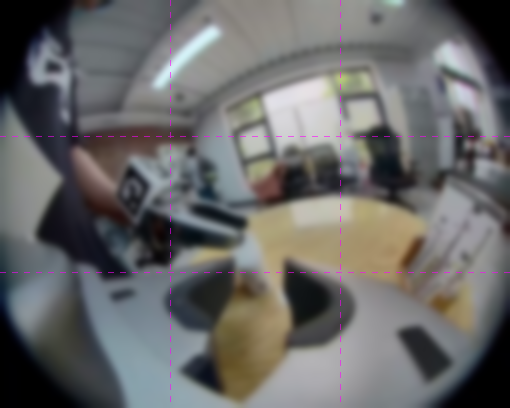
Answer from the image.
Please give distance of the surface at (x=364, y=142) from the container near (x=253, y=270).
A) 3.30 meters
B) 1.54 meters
A)
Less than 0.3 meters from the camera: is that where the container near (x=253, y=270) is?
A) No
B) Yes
B)
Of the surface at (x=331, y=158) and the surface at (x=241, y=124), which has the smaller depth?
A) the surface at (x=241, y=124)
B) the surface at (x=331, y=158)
B)
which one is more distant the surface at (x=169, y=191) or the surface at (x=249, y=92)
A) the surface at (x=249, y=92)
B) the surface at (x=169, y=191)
A)
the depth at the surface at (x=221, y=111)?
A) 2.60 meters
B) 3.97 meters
A)
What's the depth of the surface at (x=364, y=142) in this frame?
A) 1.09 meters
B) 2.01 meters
B)
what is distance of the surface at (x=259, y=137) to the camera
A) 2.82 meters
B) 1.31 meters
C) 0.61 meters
A)
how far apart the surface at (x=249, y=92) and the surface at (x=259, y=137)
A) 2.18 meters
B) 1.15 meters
B)
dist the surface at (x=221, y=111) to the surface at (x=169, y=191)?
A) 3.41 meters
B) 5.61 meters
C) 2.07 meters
A)
